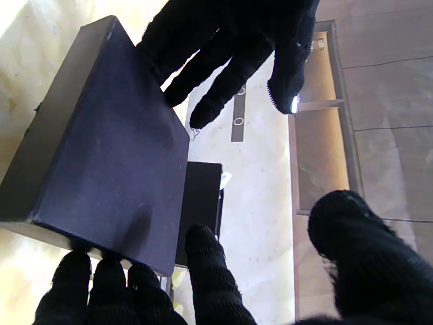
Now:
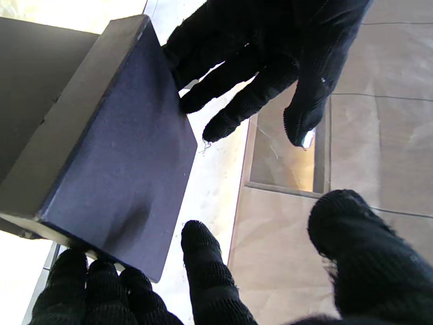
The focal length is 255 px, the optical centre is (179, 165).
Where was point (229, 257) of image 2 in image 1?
[295, 271]
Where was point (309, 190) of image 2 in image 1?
hidden
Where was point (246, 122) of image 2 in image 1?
[288, 162]
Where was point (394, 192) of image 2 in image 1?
[420, 206]
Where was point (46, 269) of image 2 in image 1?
hidden
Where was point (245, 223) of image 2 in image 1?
[302, 244]
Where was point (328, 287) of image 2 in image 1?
hidden
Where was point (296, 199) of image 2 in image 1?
hidden
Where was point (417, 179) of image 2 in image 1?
out of view
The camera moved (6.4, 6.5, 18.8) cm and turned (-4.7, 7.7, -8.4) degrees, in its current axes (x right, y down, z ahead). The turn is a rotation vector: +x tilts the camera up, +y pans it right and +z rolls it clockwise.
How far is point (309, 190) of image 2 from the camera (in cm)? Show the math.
Same point in image 1: hidden, so can't triangulate
Depth by eye ≈ 46.3 cm
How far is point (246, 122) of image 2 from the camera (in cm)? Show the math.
Same point in image 1: (288, 162)
Lens distortion: small
Without the rotation = (288, 162) rotated by (4.7, -7.7, 8.4) degrees = (251, 155)
Disparity in y = 155 − 122 = 33 px
Pixels from centre = 155 − 165 = -10 px
Depth = (focal length × move down − pixels from centre × move ahead) ÷ disparity = (255 × 6.5 − (-10) × 18.8) ÷ 33 = (1657.5 − (-188)) ÷ 33 = 1845.5 ÷ 33 = 55.9 cm
